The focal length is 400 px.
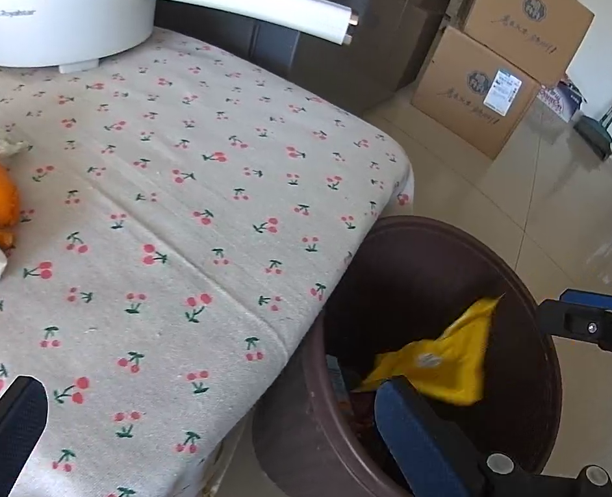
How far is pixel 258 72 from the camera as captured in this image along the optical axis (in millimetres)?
408

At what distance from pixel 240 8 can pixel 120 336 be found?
0.317 m

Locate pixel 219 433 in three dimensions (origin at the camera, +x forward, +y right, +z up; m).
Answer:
(0.171, -0.038, -0.087)

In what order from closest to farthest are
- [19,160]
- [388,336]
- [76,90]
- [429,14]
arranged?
[19,160] → [76,90] → [388,336] → [429,14]

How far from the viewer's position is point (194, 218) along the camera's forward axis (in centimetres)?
24.2

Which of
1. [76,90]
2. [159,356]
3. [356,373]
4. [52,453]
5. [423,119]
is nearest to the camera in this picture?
[52,453]

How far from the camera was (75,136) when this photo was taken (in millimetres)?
262

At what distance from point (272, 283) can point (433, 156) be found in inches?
38.19

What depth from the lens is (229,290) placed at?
21.6 cm

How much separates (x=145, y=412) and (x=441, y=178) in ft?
3.262

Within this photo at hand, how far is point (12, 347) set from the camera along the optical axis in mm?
152

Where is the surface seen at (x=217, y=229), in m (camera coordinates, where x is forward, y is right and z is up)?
(0.242, -0.055, 0.012)

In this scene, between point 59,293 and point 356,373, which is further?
point 356,373

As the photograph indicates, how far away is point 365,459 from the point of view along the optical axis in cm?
21.3

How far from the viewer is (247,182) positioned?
0.279 meters

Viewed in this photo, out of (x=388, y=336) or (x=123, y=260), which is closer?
(x=123, y=260)

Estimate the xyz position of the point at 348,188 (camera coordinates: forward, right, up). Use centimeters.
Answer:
(30.9, 3.4, 4.7)

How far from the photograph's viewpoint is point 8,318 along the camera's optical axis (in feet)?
0.525

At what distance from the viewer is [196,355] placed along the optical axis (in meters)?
0.186

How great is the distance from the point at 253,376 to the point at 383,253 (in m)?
0.214

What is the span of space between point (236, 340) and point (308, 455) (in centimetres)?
16.8

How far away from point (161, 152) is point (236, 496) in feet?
1.316

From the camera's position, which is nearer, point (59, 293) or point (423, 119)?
point (59, 293)
